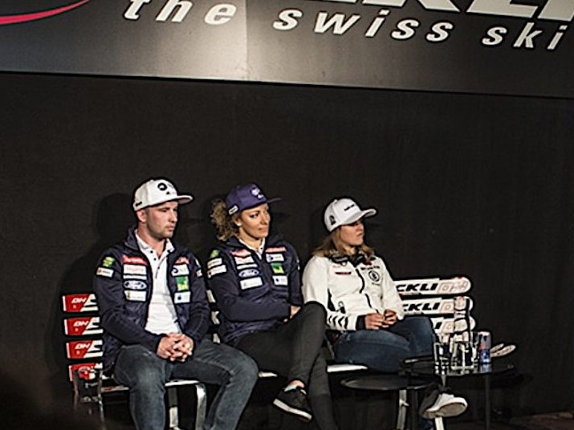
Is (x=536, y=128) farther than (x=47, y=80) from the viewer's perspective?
Yes

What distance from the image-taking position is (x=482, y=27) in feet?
19.0

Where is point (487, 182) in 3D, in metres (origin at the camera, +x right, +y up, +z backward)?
(1.04, 0.17, -5.81)

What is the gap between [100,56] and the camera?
16.3ft

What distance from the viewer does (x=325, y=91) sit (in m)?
5.45

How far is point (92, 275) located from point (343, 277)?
1.16 metres

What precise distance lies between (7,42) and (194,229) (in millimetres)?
1201

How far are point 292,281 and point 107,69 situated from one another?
4.20 feet

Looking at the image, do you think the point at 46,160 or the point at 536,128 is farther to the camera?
the point at 536,128

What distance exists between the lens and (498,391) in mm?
5857

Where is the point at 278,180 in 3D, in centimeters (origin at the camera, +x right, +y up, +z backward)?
(-4, 17, -535)

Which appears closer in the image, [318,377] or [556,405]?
[318,377]

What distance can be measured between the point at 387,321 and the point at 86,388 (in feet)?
4.73

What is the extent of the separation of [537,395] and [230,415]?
6.77 feet

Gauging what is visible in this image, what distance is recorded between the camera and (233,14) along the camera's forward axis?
17.1 feet

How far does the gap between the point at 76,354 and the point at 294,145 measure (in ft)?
4.68

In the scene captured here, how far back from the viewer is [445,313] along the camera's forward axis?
5.70 meters

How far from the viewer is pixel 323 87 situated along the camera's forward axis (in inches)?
214

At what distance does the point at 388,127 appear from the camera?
18.3 feet

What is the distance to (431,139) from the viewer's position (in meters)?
5.67

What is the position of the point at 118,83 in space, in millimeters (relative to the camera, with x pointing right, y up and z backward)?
(-762, 597, -5035)
